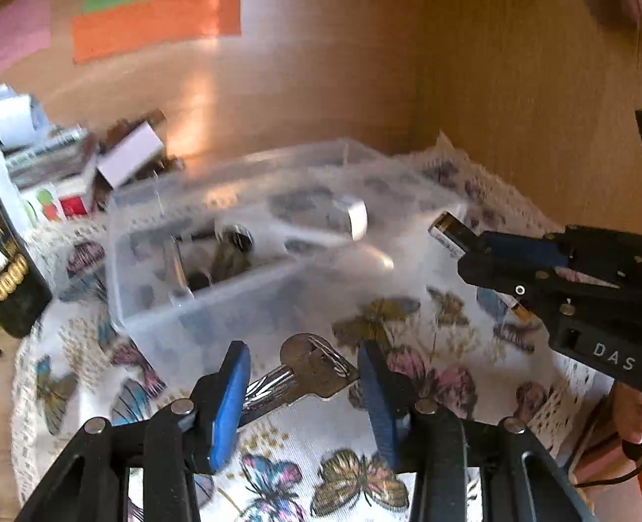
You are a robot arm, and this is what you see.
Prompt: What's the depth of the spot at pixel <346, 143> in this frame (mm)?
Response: 316 millimetres

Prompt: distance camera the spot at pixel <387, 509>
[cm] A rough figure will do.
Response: 12 centimetres

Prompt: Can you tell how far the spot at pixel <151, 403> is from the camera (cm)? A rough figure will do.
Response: 15 centimetres

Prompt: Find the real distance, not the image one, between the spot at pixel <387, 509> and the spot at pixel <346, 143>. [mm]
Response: 325 millimetres

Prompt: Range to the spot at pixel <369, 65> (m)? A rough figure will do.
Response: 0.39 metres

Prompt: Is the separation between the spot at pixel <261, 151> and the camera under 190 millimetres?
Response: no

